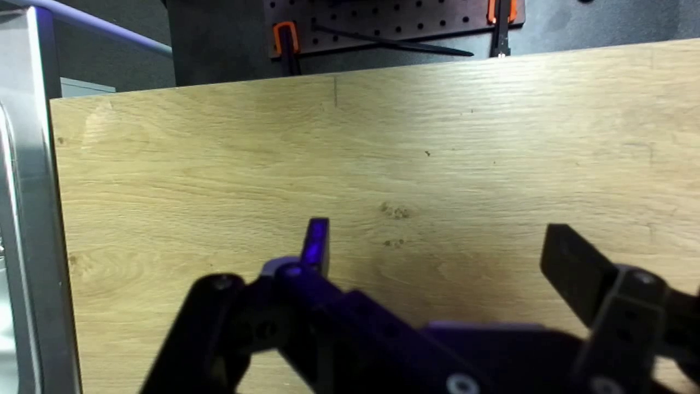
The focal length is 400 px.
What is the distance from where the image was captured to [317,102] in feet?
1.14

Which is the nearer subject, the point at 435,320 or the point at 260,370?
the point at 435,320

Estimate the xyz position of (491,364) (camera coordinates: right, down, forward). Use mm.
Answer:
(30, 35, 86)

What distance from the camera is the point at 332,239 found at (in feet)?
1.16

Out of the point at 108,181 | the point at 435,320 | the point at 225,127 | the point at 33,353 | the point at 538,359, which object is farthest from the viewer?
the point at 33,353

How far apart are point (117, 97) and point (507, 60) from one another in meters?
0.35

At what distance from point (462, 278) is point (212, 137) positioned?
0.26 meters

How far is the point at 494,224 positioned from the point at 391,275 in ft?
0.31

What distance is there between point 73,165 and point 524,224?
0.43 metres

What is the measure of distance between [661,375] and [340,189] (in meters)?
0.29

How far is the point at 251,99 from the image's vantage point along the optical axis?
0.36 m

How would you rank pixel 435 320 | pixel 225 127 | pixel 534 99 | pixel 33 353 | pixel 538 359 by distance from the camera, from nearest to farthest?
1. pixel 538 359
2. pixel 534 99
3. pixel 435 320
4. pixel 225 127
5. pixel 33 353

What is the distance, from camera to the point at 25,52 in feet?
1.32

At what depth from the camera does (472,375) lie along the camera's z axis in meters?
0.07

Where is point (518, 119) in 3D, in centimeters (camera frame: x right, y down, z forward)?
(13.1, -6.2, 31.6)

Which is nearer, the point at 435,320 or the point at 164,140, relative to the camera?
the point at 435,320

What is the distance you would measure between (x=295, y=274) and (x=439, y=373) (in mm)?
58

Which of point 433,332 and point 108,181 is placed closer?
point 433,332

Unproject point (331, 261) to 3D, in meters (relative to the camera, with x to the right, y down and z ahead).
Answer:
(-0.019, 0.056, 0.356)

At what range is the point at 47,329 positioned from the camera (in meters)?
0.44

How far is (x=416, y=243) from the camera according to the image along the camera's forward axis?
340mm

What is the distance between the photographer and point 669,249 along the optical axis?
0.994ft

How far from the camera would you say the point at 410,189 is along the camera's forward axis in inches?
13.29
